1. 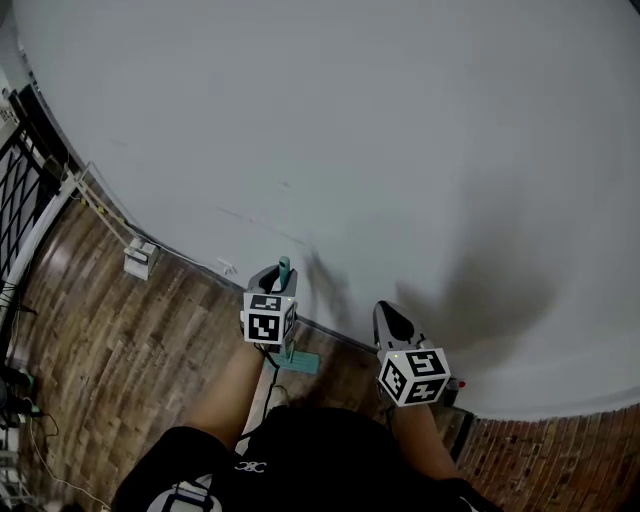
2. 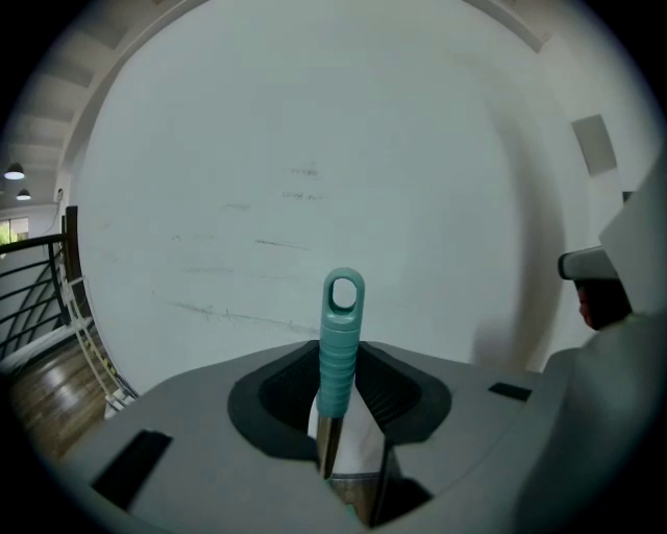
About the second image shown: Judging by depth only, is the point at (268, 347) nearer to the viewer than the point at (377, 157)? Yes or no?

no

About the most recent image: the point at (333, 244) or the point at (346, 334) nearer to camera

the point at (346, 334)

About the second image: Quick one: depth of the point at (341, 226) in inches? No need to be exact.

7 inches

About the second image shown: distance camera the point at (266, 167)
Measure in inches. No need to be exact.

6 inches

